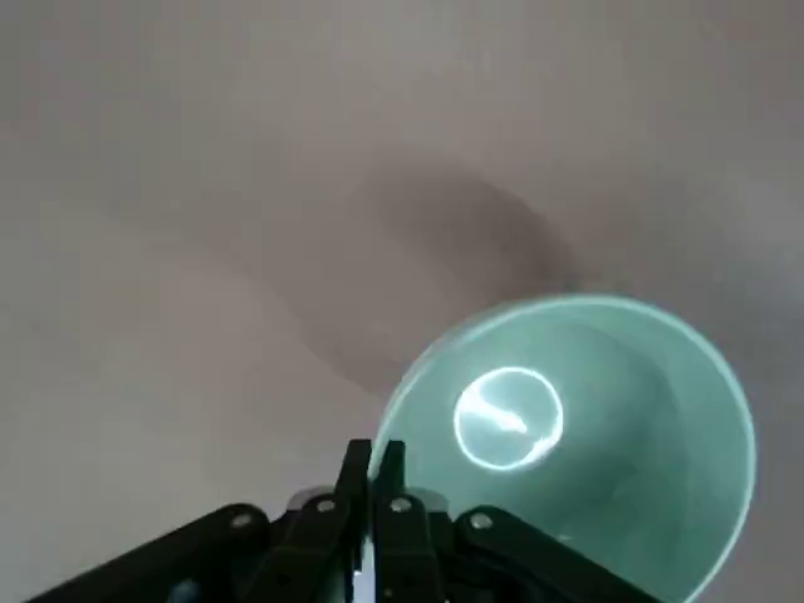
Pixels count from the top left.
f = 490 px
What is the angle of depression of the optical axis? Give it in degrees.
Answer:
about 67°
